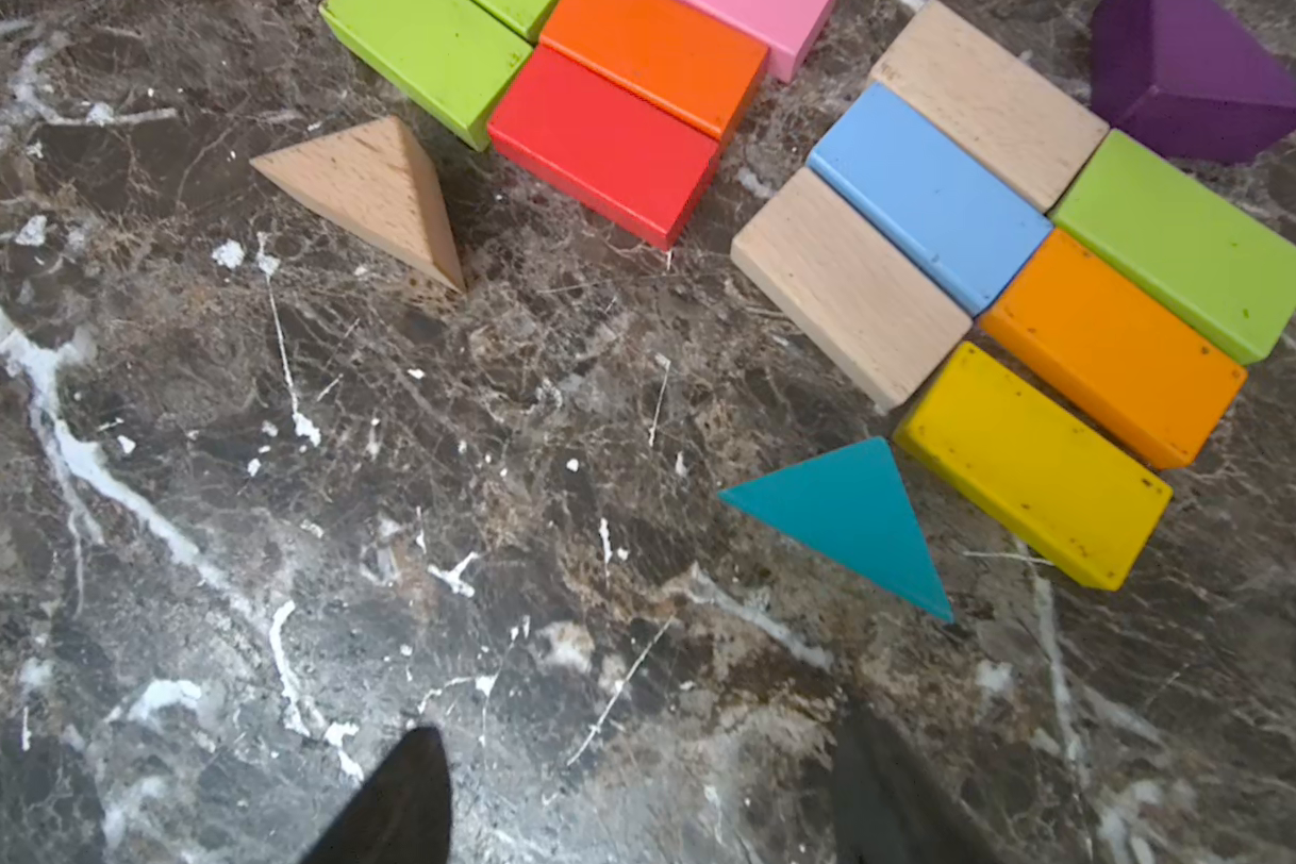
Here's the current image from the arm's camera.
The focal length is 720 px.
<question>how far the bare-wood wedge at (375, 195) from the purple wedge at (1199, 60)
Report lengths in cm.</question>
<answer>21.1 centimetres</answer>
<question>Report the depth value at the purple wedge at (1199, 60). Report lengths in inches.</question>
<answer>7.1 inches</answer>
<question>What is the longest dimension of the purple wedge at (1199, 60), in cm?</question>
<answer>5.7 centimetres</answer>
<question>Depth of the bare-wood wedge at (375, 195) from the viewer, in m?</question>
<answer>0.183 metres</answer>
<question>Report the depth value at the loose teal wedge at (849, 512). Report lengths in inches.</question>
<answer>6.4 inches</answer>
